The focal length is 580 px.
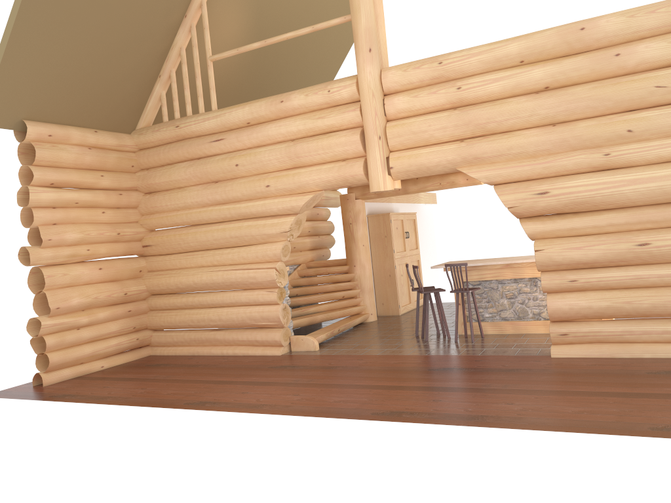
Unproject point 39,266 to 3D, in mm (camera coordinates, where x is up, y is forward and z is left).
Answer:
(-258, 9730, 4954)

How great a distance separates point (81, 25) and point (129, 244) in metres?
4.02

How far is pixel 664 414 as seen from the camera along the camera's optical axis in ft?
17.6

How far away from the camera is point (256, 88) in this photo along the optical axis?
540 inches

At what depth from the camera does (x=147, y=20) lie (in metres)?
10.2

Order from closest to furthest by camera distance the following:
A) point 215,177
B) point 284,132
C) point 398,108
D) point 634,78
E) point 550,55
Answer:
1. point 634,78
2. point 550,55
3. point 398,108
4. point 284,132
5. point 215,177

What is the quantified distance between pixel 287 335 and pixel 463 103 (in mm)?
4916

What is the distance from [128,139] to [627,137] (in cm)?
875

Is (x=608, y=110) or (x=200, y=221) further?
(x=200, y=221)

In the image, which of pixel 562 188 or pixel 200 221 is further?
pixel 200 221

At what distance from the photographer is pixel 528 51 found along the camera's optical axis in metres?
8.01

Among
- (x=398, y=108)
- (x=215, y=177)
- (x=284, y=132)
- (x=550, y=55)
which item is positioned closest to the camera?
(x=550, y=55)

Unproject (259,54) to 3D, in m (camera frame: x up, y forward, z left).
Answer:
(4.45, 13.07, 1.70)

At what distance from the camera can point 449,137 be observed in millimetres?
8627

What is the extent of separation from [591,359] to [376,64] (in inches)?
208

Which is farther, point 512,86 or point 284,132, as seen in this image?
point 284,132

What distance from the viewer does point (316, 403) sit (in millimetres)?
6889

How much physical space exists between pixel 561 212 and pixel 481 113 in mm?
1782

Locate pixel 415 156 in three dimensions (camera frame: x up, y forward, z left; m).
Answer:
(1.44, 8.81, -1.21)

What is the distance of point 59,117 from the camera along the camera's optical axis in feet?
32.9

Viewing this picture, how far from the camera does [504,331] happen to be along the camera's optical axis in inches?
394

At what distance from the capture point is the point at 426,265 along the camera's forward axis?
17316 mm

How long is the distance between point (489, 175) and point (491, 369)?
2739 millimetres
